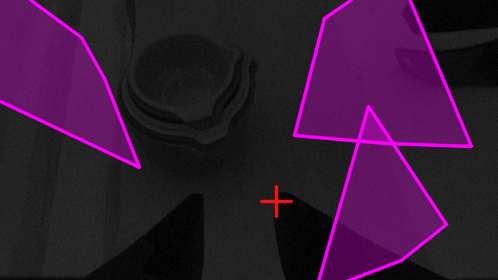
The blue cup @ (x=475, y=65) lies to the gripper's right.
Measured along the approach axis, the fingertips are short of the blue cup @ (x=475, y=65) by 17.4 centimeters.
